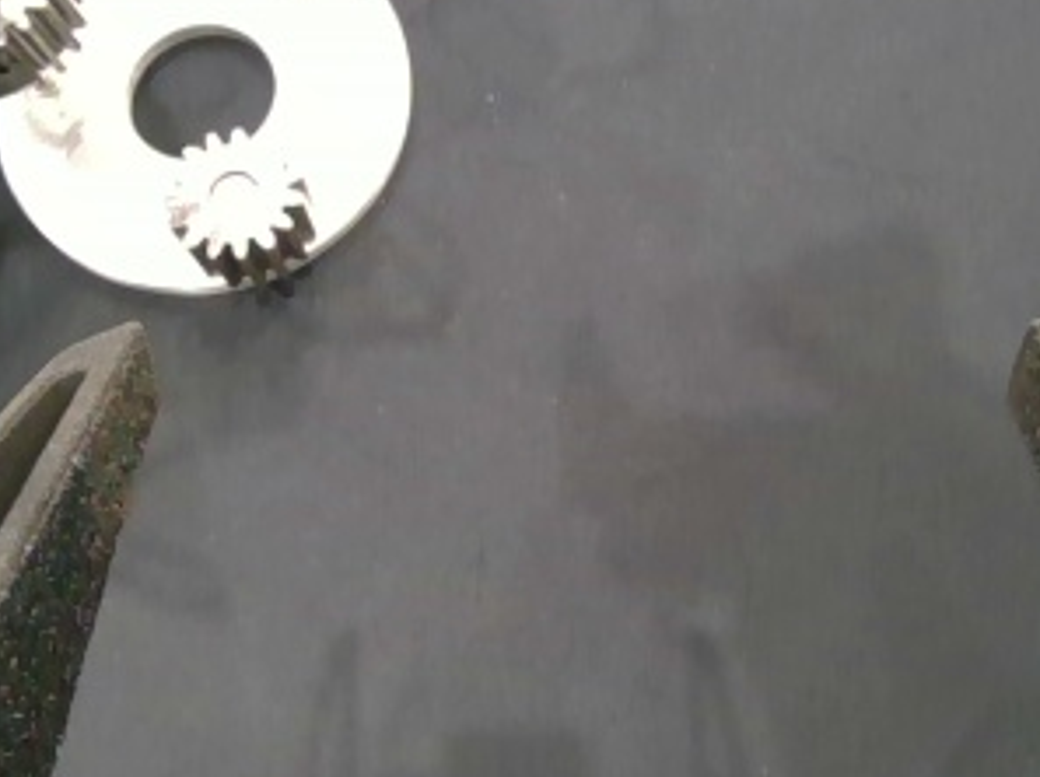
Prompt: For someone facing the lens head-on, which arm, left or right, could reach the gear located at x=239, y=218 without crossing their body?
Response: right

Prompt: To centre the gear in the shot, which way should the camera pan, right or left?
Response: left

